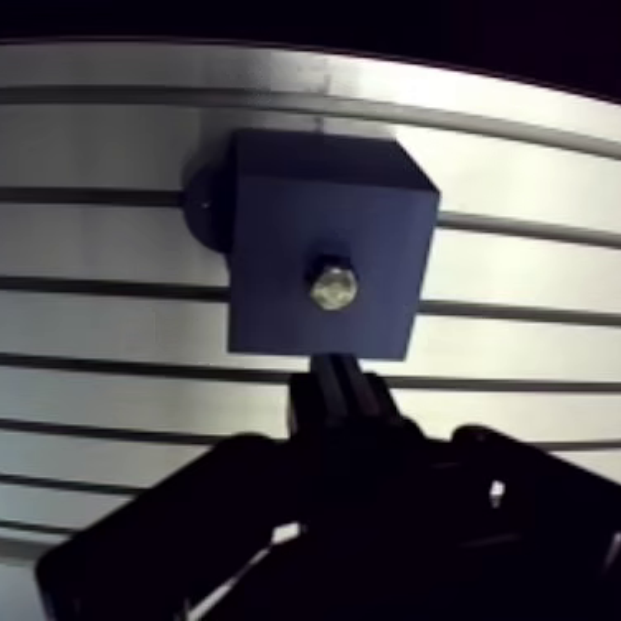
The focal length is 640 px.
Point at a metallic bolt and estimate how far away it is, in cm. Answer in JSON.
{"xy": [334, 288], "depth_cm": 22.8}
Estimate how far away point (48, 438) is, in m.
0.38
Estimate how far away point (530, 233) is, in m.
0.30
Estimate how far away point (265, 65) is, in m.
0.26
